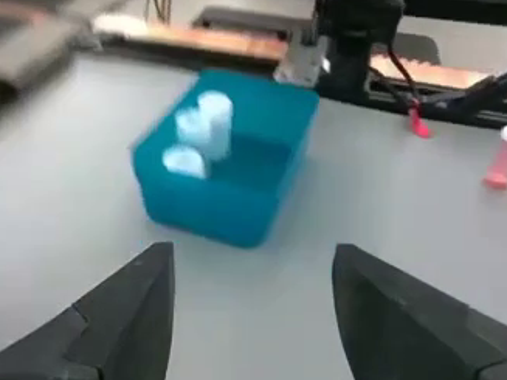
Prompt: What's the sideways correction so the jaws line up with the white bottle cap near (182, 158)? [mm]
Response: left 33

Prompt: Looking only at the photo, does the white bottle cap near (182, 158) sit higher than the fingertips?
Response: yes

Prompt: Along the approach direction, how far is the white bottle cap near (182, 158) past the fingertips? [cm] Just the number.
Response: 29

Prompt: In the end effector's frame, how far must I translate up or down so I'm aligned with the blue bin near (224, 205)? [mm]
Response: down 99

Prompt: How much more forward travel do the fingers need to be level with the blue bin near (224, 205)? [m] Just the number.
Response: 0.26

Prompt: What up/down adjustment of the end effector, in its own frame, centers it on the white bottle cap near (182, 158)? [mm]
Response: down 69

